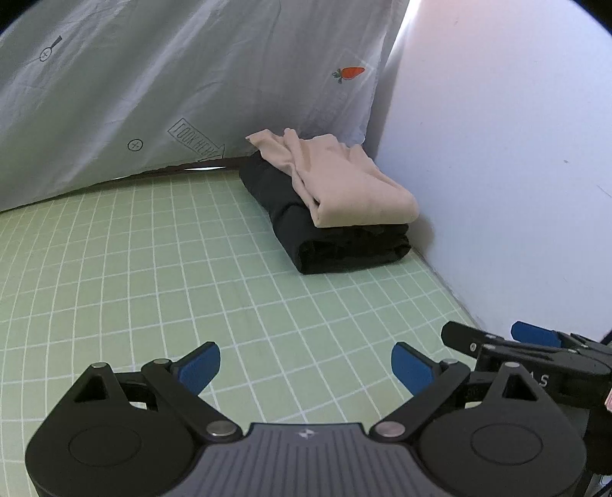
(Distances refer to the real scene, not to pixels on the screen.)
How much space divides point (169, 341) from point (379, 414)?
0.664ft

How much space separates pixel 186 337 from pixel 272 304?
96 millimetres

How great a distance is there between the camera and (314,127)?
542mm

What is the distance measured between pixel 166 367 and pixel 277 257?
279 mm

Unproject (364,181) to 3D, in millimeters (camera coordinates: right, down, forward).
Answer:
(78, -137, 371)

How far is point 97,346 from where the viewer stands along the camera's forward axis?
21.2cm

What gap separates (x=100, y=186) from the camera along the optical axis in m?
0.402

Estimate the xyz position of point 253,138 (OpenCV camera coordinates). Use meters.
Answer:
(-0.090, -0.243, 0.437)

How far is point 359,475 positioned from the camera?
46 millimetres

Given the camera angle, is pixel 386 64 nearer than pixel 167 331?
No

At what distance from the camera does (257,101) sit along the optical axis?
1.548 ft

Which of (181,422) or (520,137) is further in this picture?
(520,137)

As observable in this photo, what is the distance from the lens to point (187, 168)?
1.626ft

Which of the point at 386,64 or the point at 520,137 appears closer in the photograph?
the point at 520,137

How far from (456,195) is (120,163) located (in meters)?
0.607

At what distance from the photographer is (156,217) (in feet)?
1.212

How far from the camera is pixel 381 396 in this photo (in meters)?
0.250

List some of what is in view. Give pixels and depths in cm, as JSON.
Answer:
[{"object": "green grid mat", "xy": [153, 268], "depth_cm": 29.9}, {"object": "wall", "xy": [497, 172], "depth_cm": 31.3}, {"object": "folded black garment", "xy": [329, 229], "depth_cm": 35.8}, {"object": "beige garment", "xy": [344, 184], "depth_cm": 35.6}]
